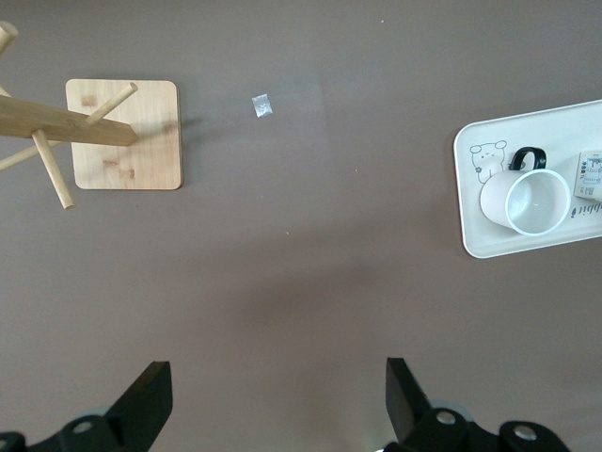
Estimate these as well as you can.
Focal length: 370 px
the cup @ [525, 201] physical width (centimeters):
10.9
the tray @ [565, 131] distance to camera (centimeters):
57.4
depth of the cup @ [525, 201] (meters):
0.594
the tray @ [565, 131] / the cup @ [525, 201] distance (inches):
4.9
